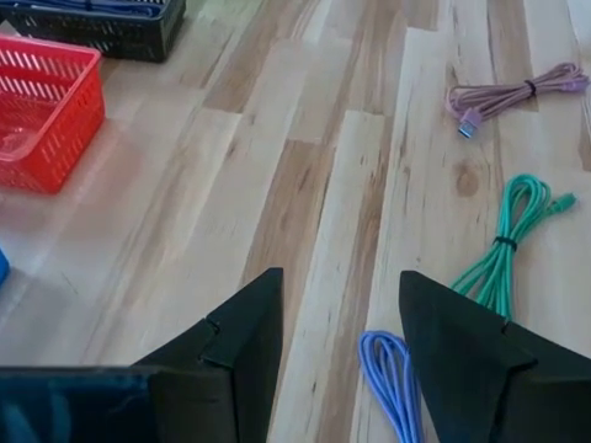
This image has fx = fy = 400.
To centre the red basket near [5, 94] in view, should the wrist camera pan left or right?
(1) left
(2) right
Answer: (1) left
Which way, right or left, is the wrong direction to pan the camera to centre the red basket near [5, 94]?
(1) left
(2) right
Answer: (2) right
